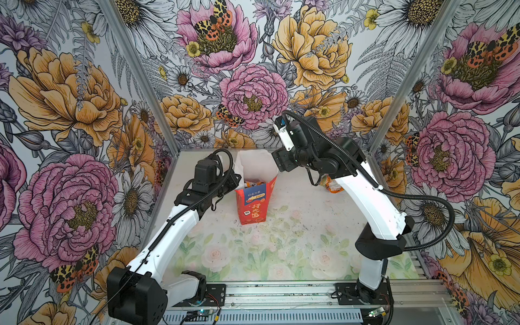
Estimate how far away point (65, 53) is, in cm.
58.2
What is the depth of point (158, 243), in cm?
45.2
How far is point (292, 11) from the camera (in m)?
0.758
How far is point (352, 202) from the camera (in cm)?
101.0
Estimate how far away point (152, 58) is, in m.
0.877
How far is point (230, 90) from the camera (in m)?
0.989
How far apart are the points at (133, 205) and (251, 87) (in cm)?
74.4
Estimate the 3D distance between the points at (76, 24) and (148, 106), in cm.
40.1
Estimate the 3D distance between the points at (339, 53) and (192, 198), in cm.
82.4
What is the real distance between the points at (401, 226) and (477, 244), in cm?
45.2
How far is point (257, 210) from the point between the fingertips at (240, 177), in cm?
16.4
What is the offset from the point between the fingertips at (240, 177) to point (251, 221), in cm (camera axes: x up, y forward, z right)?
-19.6, 9.8, 3.5
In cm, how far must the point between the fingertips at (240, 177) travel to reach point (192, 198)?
26.8
